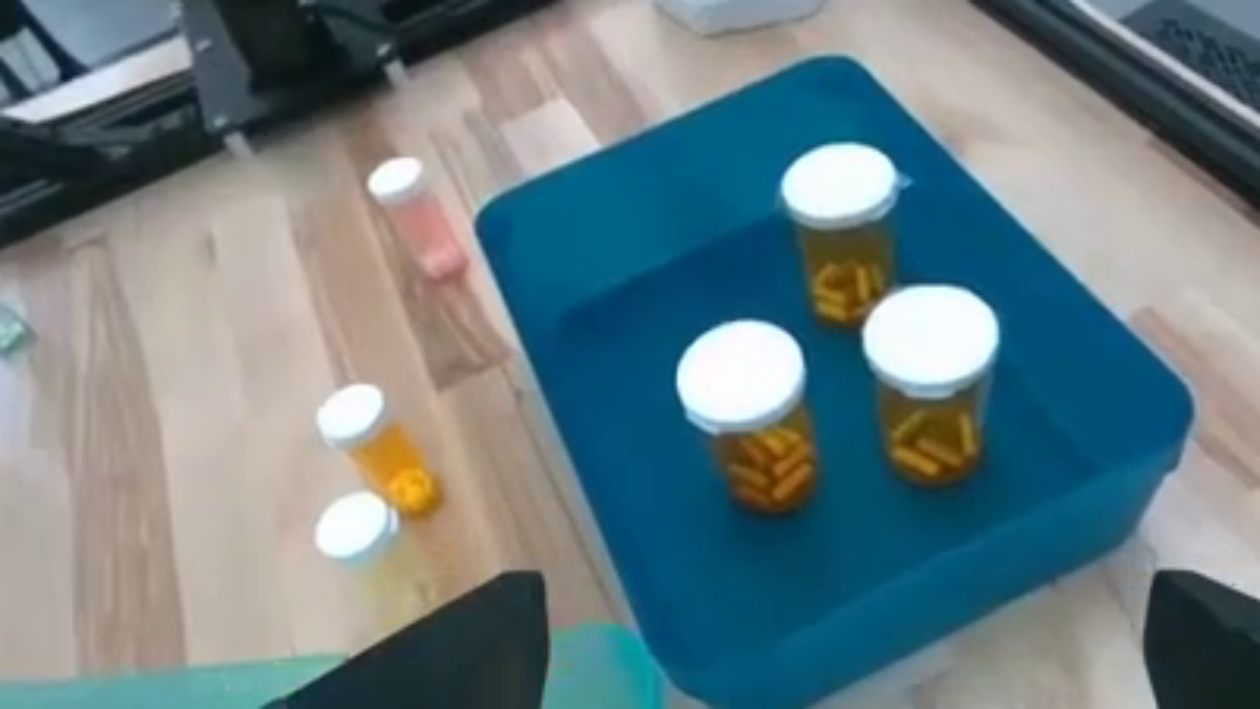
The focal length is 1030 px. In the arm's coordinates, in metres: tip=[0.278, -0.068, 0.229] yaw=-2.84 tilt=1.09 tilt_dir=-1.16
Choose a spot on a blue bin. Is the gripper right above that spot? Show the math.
Blue bin: at (1107, 423)
Going straight down, the gripper lands: below the picture
Gap right in the picture ≈ 0.079 m
Gap up in the picture ≈ 0.188 m
Picture right, in the arm's axes = (cos(yaw), sin(yaw)) = (cos(-2.84), sin(-2.84)) = (-0.955, -0.297)
Picture up, in the arm's axes = (-sin(yaw), cos(yaw)) = (0.297, -0.955)
Move = gap right · picture right + gap up · picture up = 0.079 · (-0.955, -0.297) + 0.188 · (0.297, -0.955) = (-0.020, -0.203) m
Target = tip + move = (0.278, -0.068) + (-0.020, -0.203) = (0.258, -0.271) m
Distance to move = √((-0.020)² + (-0.203)²) = 0.204 m
Lined up (within 0.02 m)? 0.204 ≥ 0.02, so no
